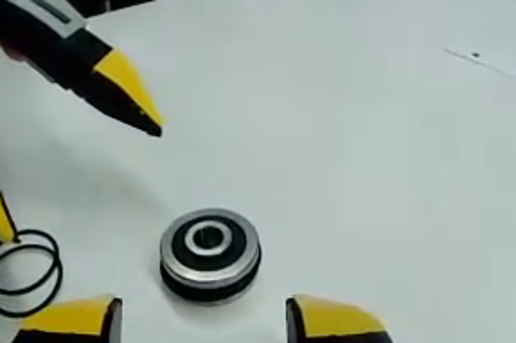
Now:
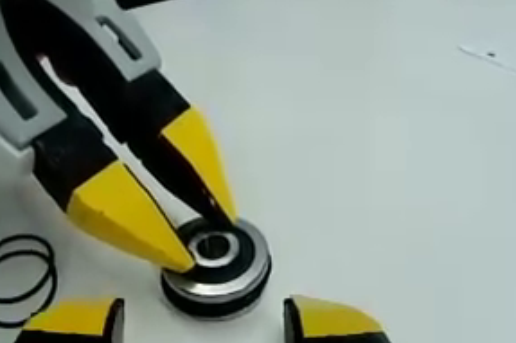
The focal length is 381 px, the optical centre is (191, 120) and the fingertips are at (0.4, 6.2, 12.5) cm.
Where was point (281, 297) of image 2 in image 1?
[279, 292]
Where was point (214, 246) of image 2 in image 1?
[209, 237]
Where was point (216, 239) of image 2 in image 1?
[210, 230]
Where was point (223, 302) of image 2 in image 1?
[216, 288]
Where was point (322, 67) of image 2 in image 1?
[309, 67]
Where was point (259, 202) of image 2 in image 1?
[249, 194]
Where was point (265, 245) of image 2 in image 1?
[255, 235]
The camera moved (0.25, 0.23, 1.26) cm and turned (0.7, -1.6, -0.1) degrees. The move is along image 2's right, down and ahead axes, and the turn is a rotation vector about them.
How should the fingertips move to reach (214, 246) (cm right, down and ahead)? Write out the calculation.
Same point in image 1: (209, 237)
Lens distortion: small
With the camera's turn undone = (209, 237) rotated by (-0.7, 1.6, 0.1) degrees = (220, 242)
Shift in x = 220 − 214 = 6 px, too small to triangulate
Estimated depth ≈ 13.6 cm
Right of the camera ≈ 0.9 cm
Down from the camera ≈ 4.7 cm
Offset = (right, down, depth) − fingertips = (0.9, 4.7, 13.6) − (0.4, 6.2, 12.5) = (0.5, -1.5, 1.1) cm
Between the fingers? maybe
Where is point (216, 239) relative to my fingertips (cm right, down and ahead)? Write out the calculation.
Same point in image 1: (210, 230)
Lens distortion: small
With the camera's turn undone = (210, 230) rotated by (-0.7, 1.6, 0.1) degrees = (221, 235)
Shift in x = 221 − 216 = 5 px, too small to triangulate
Estimated depth ≈ 13.9 cm
Right of the camera ≈ 0.9 cm
Down from the camera ≈ 4.5 cm
Offset = (right, down, depth) − fingertips = (0.9, 4.5, 13.9) − (0.4, 6.2, 12.5) = (0.5, -1.7, 1.4) cm
Between the fingers? maybe
